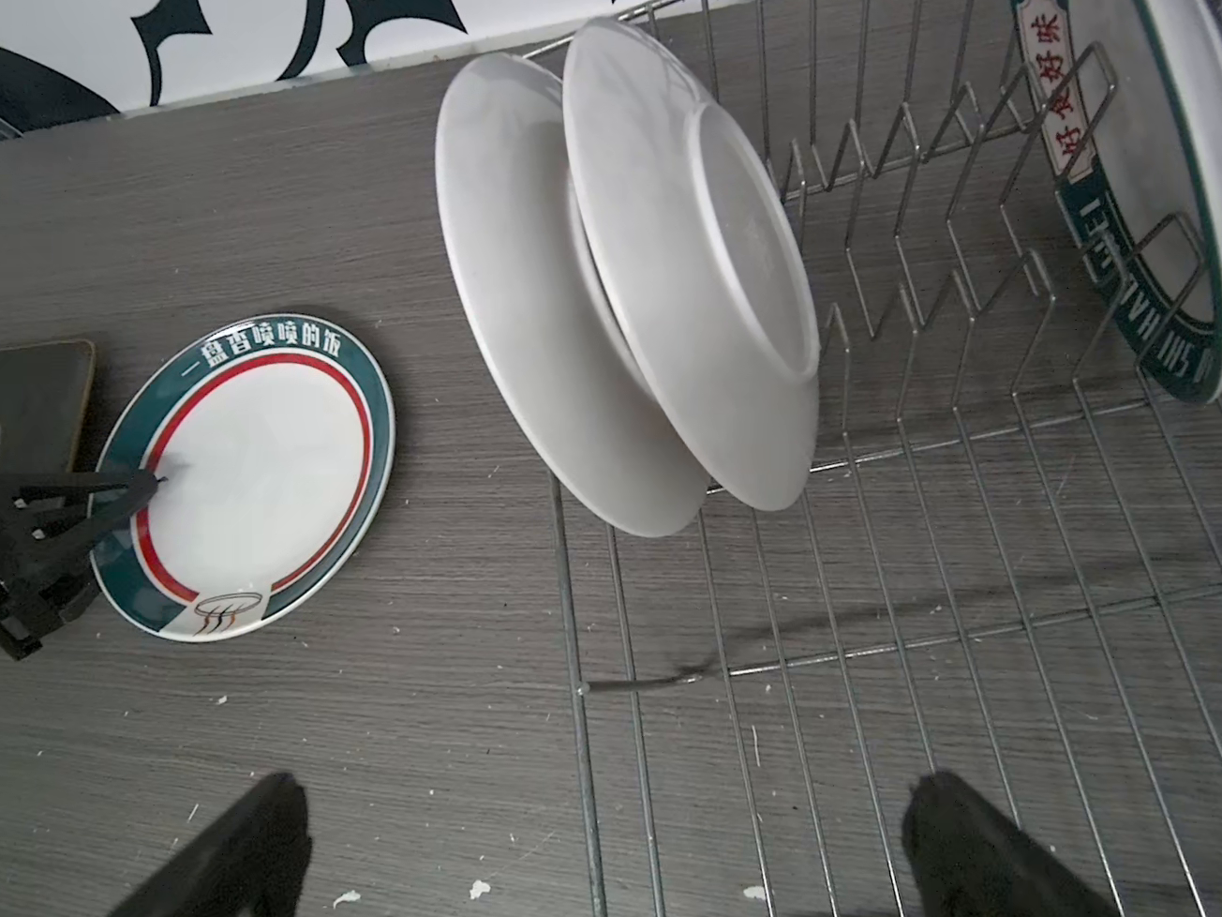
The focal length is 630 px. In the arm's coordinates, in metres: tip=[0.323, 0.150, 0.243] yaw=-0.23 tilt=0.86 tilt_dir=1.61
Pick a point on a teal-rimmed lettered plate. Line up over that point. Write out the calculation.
Teal-rimmed lettered plate: pixel (262, 423)
Going straight down, the gripper lands at: (751, 726)
Offset right in the image: about -0.307 m
Offset up in the image: about 0.176 m
Image right, in the arm's axes = (cos(yaw), sin(yaw)) = (cos(-0.23), sin(-0.23)) = (0.974, -0.228)
Image up, in the arm's axes = (-sin(yaw), cos(yaw)) = (0.228, 0.974)
Move = offset right * image right + offset up * image up = -0.307 * (0.974, -0.228) + 0.176 * (0.228, 0.974) = (-0.259, 0.241) m
New position = tip + move = (0.323, 0.150) + (-0.259, 0.241) = (0.064, 0.391) m
Length of the move = sqrt((-0.259)^2 + 0.241^2) = 0.354 m
Lined up before moving (within 0.02 m)? 0.354 >= 0.02, so no
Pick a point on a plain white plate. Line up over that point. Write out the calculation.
Plain white plate: pixel (593, 423)
Going straight down, the gripper lands at: (751, 726)
Offset right in the image: about -0.032 m
Offset up in the image: about 0.095 m
Image right, in the arm's axes = (cos(yaw), sin(yaw)) = (cos(-0.23), sin(-0.23)) = (0.974, -0.228)
Image up, in the arm's axes = (-sin(yaw), cos(yaw)) = (0.228, 0.974)
Move = offset right * image right + offset up * image up = -0.032 * (0.974, -0.228) + 0.095 * (0.228, 0.974) = (-0.010, 0.100) m
New position = tip + move = (0.323, 0.150) + (-0.010, 0.100) = (0.313, 0.250) m
Length of the move = sqrt((-0.010)^2 + 0.100^2) = 0.100 m
Lined up before moving (within 0.02 m)? 0.100 >= 0.02, so no
